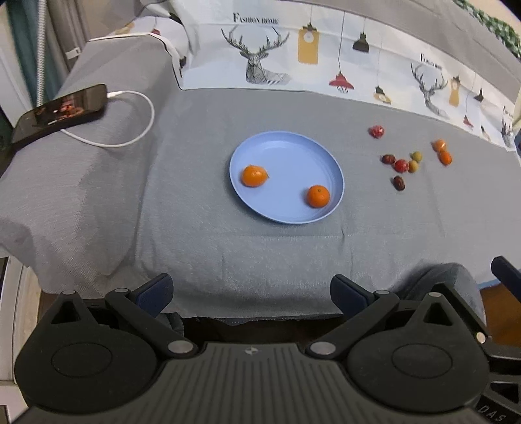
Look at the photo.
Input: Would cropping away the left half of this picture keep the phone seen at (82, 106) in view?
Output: No
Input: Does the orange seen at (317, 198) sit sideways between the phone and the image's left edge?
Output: No
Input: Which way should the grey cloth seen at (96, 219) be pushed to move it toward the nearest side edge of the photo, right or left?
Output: Left
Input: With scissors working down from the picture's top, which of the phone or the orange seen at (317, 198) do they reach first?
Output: The phone
